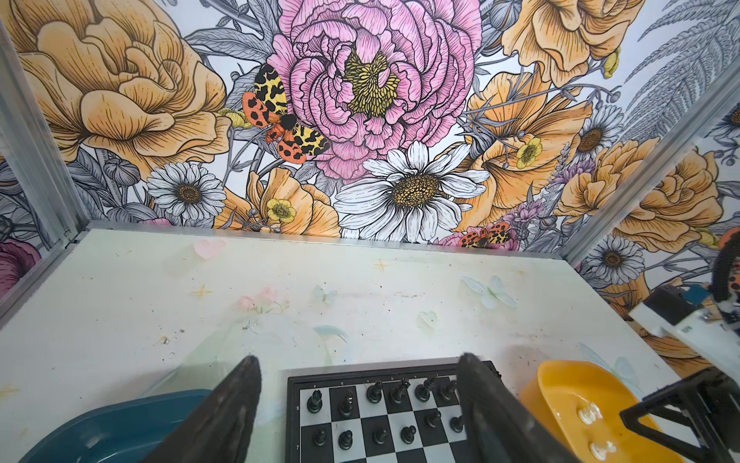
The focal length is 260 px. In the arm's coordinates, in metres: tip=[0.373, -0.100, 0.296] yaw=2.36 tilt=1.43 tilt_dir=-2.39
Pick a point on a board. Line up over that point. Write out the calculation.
Board: at (438, 446)
Where the gripper would land: below the picture
Offset right in the picture ≈ 0.161 m
Offset up in the picture ≈ 0.064 m
Picture right, in the arm's axes = (cos(yaw), sin(yaw)) = (cos(2.36), sin(2.36)) = (-0.710, 0.704)
Picture up, in the arm's axes = (-sin(yaw), cos(yaw)) = (-0.704, -0.710)
Move = offset right × picture right + offset up × picture up = 0.161 × (-0.710, 0.704) + 0.064 × (-0.704, -0.710) = (-0.159, 0.068) m
New position = tip + move = (0.373, -0.100) + (-0.159, 0.068) = (0.214, -0.032) m
Length of the move = √((-0.159)² + 0.068²) = 0.173 m
Lined up before moving (within 0.02 m)? 0.173 ≥ 0.02, so no
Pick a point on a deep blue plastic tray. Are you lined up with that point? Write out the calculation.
Deep blue plastic tray: at (116, 433)
Where the gripper would land: below the picture
Offset right in the picture ≈ -0.177 m
Offset up in the picture ≈ 0.052 m
Picture right, in the arm's axes = (cos(yaw), sin(yaw)) = (cos(2.36), sin(2.36)) = (-0.710, 0.704)
Picture up, in the arm's axes = (-sin(yaw), cos(yaw)) = (-0.704, -0.710)
Move = offset right × picture right + offset up × picture up = -0.177 × (-0.710, 0.704) + 0.052 × (-0.704, -0.710) = (0.089, -0.162) m
New position = tip + move = (0.373, -0.100) + (0.089, -0.162) = (0.462, -0.262) m
Length of the move = √(0.089² + (-0.162)²) = 0.185 m
Lined up (within 0.02 m)? 0.185 ≥ 0.02, so no
